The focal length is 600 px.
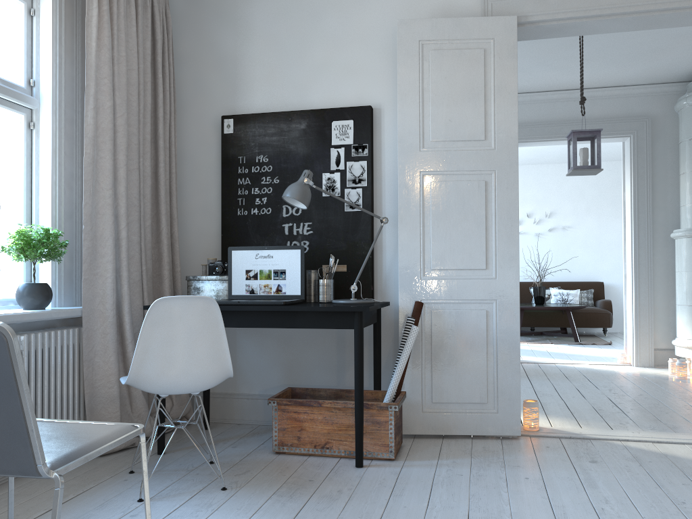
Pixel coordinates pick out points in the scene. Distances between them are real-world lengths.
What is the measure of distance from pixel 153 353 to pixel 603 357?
5.64 meters

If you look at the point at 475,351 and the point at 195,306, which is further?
the point at 475,351

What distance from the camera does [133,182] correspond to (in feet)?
10.7

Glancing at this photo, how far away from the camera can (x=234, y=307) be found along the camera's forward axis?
115 inches

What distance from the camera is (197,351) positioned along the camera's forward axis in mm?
2471

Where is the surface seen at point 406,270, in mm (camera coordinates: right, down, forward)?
(338, 1, 3346)

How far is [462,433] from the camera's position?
130 inches

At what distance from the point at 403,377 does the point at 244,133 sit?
5.79ft

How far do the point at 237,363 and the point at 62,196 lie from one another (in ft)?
4.61

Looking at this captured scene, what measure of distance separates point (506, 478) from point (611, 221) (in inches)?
323

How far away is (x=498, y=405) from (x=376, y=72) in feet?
6.73

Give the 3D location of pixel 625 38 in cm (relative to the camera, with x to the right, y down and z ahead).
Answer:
(225, -187, 482)

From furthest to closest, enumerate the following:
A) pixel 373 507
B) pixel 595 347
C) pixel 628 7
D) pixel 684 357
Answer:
pixel 595 347 → pixel 684 357 → pixel 628 7 → pixel 373 507

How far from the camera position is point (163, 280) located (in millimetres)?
3492

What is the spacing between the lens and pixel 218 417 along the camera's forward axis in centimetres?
374

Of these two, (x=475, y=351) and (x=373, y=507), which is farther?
(x=475, y=351)

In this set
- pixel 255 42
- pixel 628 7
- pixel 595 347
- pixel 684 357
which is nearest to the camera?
pixel 628 7

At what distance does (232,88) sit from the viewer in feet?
12.4

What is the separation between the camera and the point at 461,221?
333cm

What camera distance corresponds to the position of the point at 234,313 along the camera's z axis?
9.76 ft

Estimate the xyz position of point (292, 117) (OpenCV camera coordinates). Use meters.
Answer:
(-0.32, -0.93, 3.62)

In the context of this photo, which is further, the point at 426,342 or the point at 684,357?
the point at 684,357

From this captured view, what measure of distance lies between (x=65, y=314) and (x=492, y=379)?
2223mm
